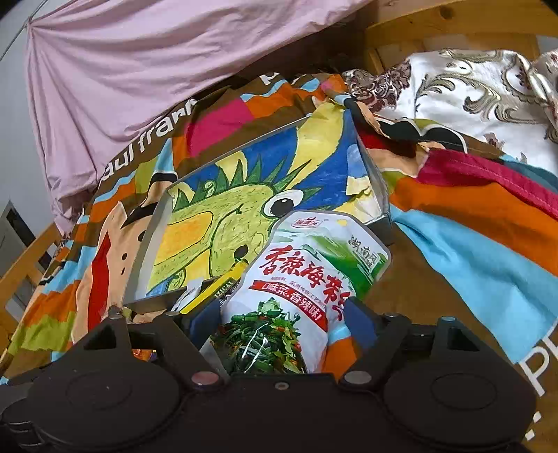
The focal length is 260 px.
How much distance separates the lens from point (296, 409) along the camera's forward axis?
0.153 ft

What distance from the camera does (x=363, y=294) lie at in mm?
164

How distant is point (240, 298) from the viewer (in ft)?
0.50

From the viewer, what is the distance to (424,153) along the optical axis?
0.20m

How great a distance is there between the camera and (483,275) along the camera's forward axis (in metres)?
0.12

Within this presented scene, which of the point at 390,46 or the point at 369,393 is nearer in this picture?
the point at 369,393

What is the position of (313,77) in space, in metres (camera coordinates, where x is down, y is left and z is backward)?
(-0.362, -0.068, -0.495)

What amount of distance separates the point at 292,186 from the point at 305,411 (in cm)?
30.0

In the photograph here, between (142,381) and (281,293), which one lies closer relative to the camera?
(142,381)

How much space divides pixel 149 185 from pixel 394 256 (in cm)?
46.4

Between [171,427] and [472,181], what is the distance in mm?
205

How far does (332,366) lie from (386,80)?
405 mm

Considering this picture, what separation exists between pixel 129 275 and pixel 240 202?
0.20 meters

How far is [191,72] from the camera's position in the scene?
1.660 feet

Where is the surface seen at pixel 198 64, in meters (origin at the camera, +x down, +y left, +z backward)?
(-0.423, 0.203, -0.499)

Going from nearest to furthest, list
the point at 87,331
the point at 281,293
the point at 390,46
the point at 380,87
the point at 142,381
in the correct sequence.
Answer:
the point at 142,381
the point at 281,293
the point at 87,331
the point at 380,87
the point at 390,46

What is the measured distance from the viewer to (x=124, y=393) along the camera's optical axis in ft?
0.14

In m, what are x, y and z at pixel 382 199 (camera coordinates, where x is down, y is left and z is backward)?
(-0.034, -0.083, -0.203)

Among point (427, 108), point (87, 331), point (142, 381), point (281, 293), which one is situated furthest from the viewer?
point (87, 331)

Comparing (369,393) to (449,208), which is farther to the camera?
(449,208)

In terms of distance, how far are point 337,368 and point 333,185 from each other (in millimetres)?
206

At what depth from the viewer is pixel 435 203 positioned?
174mm

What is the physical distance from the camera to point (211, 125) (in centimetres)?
47.6
